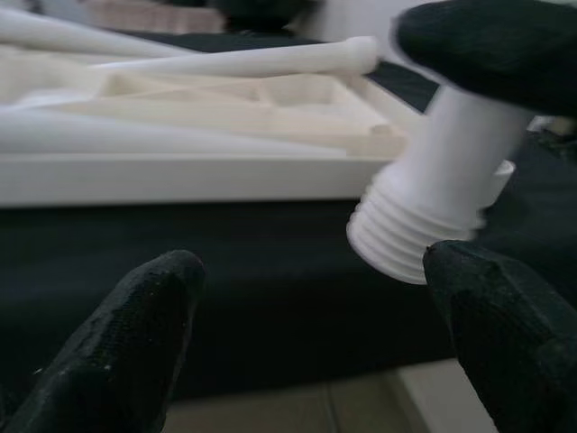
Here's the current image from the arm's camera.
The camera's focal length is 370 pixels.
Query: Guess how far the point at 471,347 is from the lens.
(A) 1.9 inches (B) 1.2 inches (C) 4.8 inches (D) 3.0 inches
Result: D
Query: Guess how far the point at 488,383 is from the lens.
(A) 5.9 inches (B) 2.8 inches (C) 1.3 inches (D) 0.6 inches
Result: B
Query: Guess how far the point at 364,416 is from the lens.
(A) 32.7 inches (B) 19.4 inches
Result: A
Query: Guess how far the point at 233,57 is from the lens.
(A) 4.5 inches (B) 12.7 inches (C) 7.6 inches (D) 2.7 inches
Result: B
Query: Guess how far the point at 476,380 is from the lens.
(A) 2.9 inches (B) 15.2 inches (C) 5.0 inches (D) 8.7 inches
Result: A
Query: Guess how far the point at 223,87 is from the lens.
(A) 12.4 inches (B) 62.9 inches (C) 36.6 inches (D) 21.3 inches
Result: A
